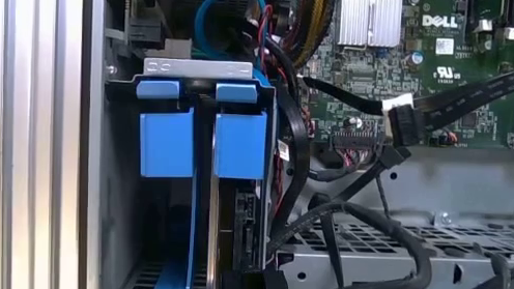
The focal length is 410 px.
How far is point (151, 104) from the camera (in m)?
0.17
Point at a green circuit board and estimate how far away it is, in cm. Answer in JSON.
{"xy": [459, 58], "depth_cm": 30.1}
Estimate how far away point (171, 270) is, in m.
0.25
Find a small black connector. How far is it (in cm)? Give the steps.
Position in the image: (406, 120)
Opposite edges: (403, 106), (411, 145)
Apparent size = √((411 - 403)² + (145 - 106)²) = 40 px
True size ≈ 1.4 cm
Distance = focal length × true size / apparent size = 410 × 1.4 / 40 = 14.3 cm
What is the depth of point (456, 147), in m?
0.31
